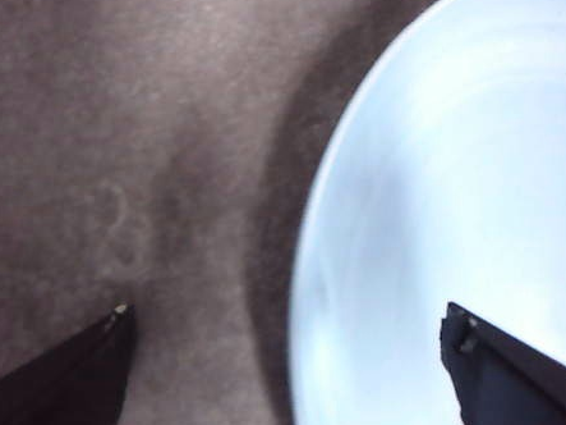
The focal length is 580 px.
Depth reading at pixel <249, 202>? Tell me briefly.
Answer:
Approximately 6.0 inches.
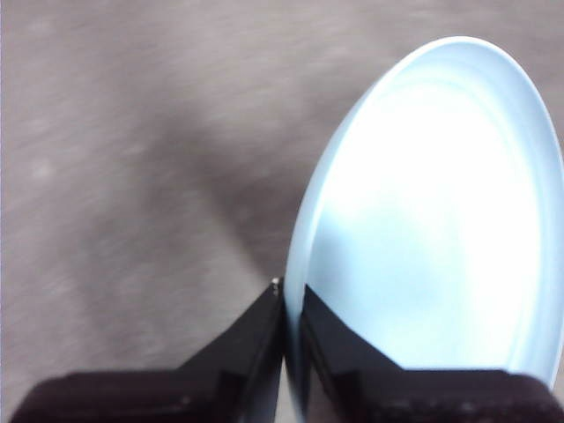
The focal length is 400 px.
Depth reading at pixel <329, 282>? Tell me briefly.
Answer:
Approximately 6.0 inches.
